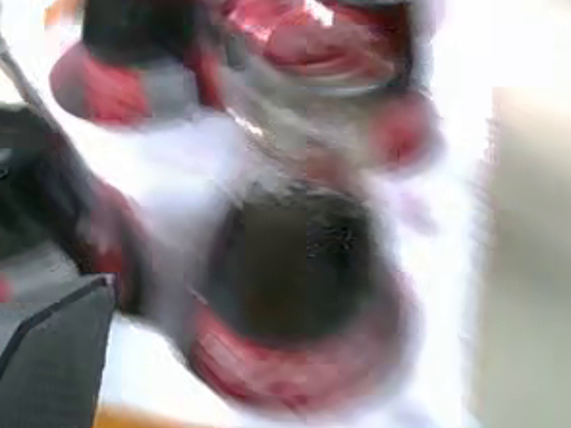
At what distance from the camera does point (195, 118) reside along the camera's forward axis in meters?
0.255

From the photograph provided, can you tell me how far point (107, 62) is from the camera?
0.243 m

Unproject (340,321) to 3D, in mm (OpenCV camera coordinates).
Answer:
(12, 24, 169)

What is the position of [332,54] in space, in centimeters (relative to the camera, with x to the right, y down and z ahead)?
(0.8, -2.8, 13.6)

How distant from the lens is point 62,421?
0.273 ft

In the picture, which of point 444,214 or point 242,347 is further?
point 444,214

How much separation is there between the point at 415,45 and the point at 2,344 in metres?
0.190

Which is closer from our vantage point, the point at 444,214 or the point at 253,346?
the point at 253,346

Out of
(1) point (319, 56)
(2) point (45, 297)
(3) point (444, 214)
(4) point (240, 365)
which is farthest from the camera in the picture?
(3) point (444, 214)

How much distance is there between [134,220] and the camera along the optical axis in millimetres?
217

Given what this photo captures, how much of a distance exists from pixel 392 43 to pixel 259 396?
113 mm

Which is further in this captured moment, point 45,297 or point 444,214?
point 444,214

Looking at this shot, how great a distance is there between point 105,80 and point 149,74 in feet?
0.048

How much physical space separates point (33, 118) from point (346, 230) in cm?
7.9

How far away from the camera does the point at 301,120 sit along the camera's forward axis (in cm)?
14.1

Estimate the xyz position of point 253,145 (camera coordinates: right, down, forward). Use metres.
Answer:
(-0.006, -0.013, 0.152)

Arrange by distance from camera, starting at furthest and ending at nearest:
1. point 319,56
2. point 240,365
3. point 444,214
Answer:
point 444,214
point 240,365
point 319,56

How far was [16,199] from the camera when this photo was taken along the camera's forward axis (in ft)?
0.569

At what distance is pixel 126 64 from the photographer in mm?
243

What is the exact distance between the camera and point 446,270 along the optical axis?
20.8cm

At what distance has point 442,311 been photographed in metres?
0.197

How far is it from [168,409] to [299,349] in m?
0.032

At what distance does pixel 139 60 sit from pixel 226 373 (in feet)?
0.377
